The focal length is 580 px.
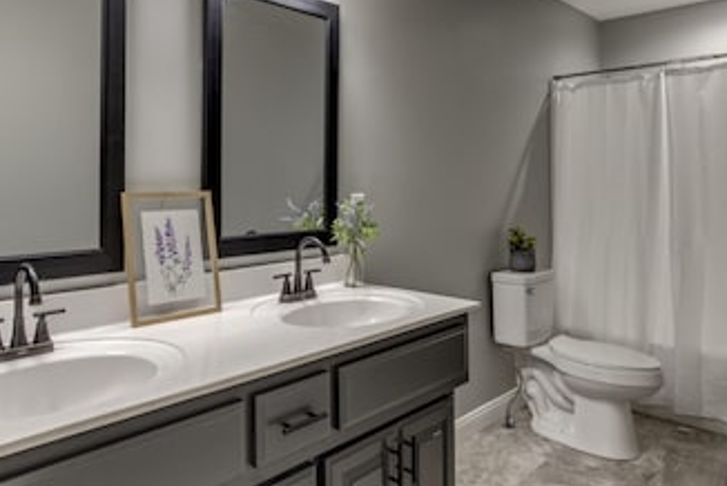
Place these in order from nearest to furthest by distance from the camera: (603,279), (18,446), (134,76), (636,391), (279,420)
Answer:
1. (18,446)
2. (279,420)
3. (134,76)
4. (636,391)
5. (603,279)

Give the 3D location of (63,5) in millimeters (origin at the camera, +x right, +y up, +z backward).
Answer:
(-779, 615, -1373)

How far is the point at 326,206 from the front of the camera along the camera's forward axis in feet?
7.19

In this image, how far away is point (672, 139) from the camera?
320cm

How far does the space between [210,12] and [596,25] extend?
3301 mm

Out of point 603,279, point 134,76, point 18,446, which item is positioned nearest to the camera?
point 18,446

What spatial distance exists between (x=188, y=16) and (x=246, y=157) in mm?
471

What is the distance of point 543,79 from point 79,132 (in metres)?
2.85

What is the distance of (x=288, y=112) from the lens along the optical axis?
202 centimetres

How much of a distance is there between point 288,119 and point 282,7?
38cm

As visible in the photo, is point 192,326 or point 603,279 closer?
point 192,326

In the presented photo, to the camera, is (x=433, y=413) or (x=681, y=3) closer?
(x=433, y=413)

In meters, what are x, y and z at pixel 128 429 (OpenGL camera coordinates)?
(-0.42, -0.33, -1.00)

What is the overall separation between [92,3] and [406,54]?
1474 mm

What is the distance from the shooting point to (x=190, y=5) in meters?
1.67

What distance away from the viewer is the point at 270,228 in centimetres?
197

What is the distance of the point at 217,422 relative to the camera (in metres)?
1.15

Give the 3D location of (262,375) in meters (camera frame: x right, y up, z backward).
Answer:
(-0.22, -0.28, -1.23)

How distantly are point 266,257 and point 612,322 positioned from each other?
2215mm

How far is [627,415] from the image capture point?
3.00m

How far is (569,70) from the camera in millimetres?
3824

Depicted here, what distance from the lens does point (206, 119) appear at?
1.72 meters

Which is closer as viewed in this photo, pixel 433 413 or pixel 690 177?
pixel 433 413
